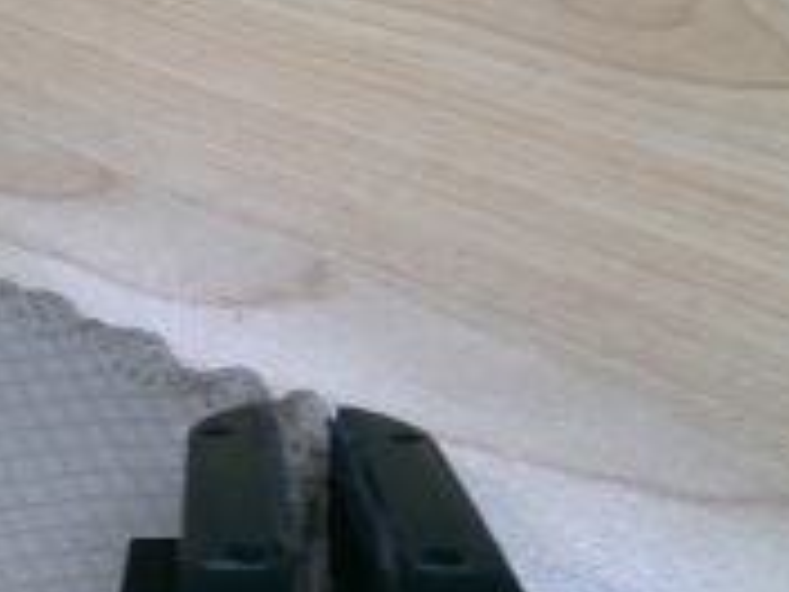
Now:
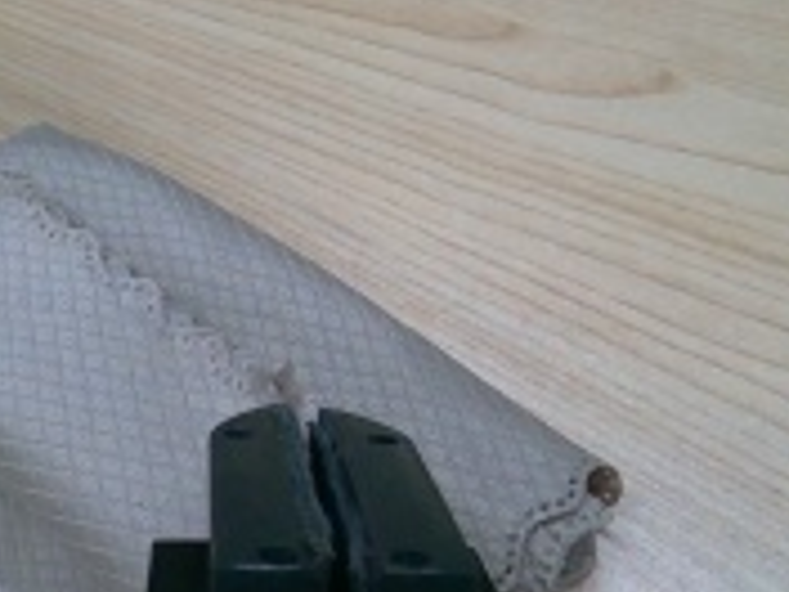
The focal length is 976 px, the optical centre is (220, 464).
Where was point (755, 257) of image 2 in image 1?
out of view
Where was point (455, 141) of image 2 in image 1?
[22, 390]
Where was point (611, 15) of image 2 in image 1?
[244, 158]
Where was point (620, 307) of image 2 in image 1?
out of view
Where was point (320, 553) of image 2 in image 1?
on the gripper
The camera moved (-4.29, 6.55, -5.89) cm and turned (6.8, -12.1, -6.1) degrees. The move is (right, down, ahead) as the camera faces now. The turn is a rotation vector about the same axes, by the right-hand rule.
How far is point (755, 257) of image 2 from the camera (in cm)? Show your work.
Same point in image 1: out of view, so can't triangulate
Estimated depth: about 15.8 cm
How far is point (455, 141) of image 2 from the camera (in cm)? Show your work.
Same point in image 1: (22, 390)
Lens distortion: small
Without the rotation = (22, 390) rotated by (-6.8, 12.1, 6.1) degrees = (233, 497)
Disparity in y = 497 - 141 = 356 px
Pixels from centre = 497 - 464 = 33 px
Depth = (focal length * move down - pixels from centre * move ahead) / disparity = (976 * 6.55 - 33 * (-5.89)) / 356 = (6392.8 - (-194.37)) / 356 = 6587.17 / 356 = 18.5 cm
